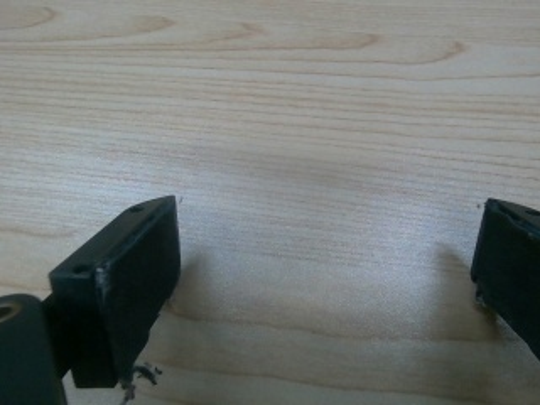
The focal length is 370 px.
(1) How far off is the point at (215,129) from whoever took this picture? Roughly is fine. Tell me briefly.
Solution: Looks like 126 millimetres.
(2) How far off is the point at (351,164) from whoever took this picture? Roughly is fine. Tell me briefly.
Solution: Looks like 117 millimetres.
(3) How far off is the point at (469,223) from whoever took this picture? Roughly is fine. Tell me briefly.
Solution: Looks like 106 millimetres.
